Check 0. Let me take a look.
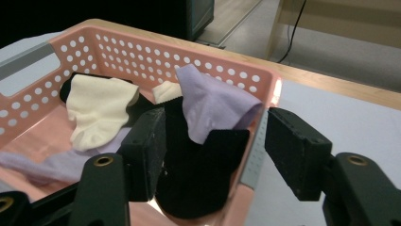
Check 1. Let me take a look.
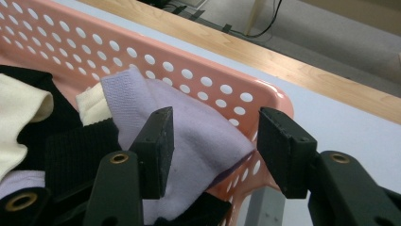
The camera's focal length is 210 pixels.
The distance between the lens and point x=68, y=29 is 16.0 cm.
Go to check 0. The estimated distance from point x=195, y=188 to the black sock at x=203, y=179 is 1.1 cm.
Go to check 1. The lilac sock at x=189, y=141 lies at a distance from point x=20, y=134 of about 14.1 cm.
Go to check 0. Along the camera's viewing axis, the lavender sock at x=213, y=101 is 21.5 cm out.
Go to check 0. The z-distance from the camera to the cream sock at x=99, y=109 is 25.7 cm.
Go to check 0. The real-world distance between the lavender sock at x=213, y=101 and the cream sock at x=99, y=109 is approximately 14.6 cm.
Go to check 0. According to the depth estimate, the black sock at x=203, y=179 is 18.5 cm from the camera.
